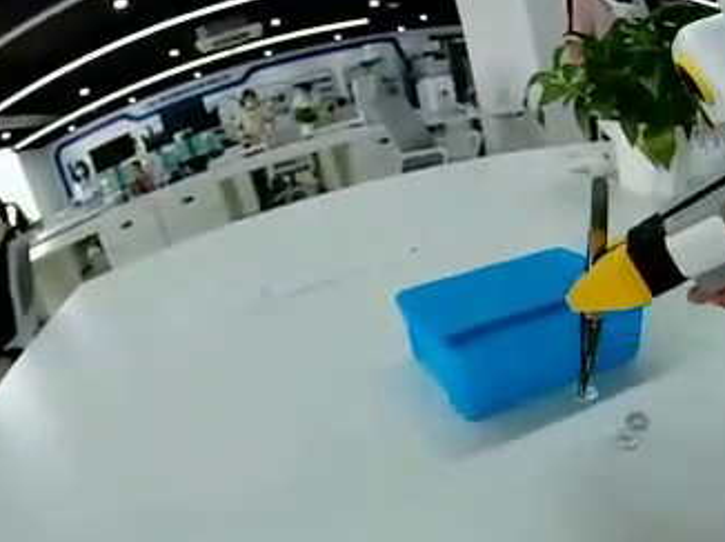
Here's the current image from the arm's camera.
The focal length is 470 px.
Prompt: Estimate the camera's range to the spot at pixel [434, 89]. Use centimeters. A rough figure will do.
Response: 330 cm

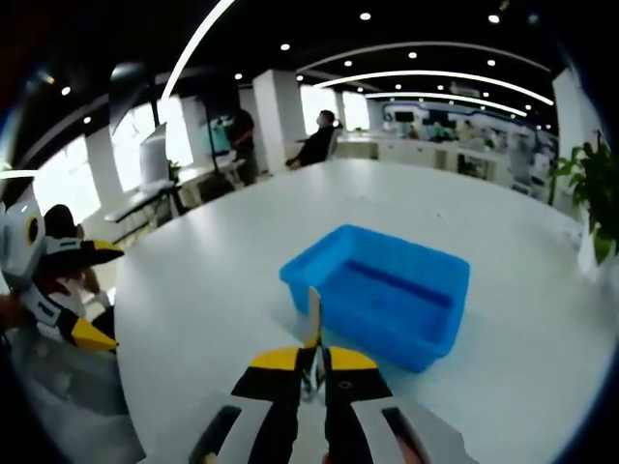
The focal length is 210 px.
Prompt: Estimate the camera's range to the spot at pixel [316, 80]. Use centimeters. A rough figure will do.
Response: 372 cm

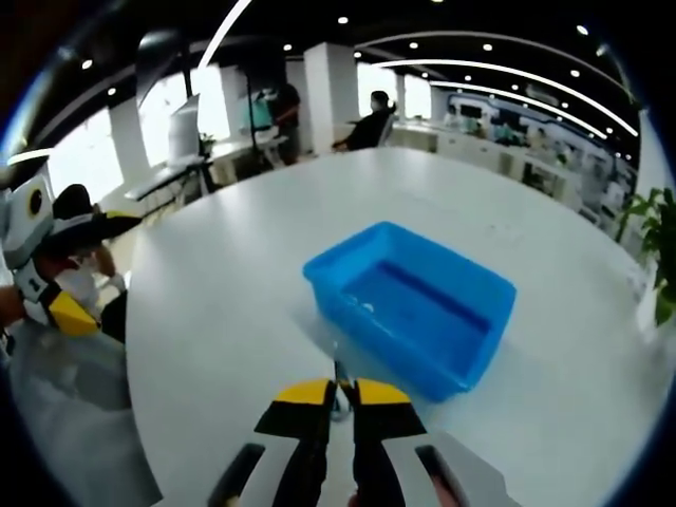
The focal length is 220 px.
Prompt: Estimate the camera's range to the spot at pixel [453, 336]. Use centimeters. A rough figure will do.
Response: 19 cm

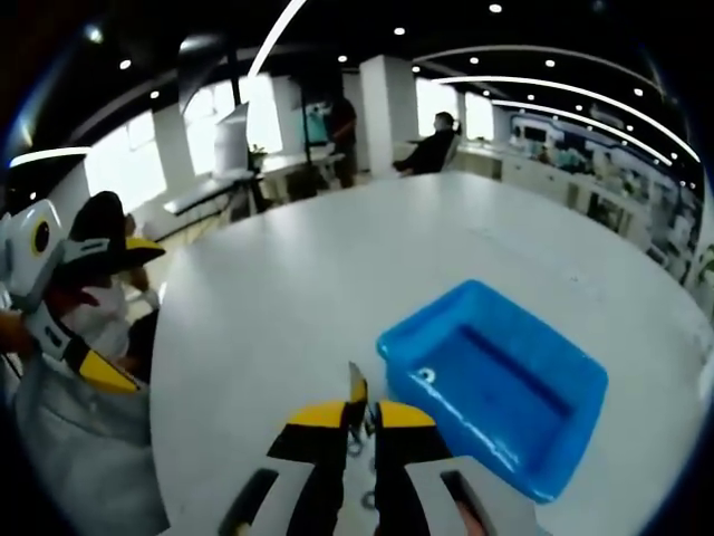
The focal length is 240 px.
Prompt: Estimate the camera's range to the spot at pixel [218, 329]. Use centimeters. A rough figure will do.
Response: 26 cm

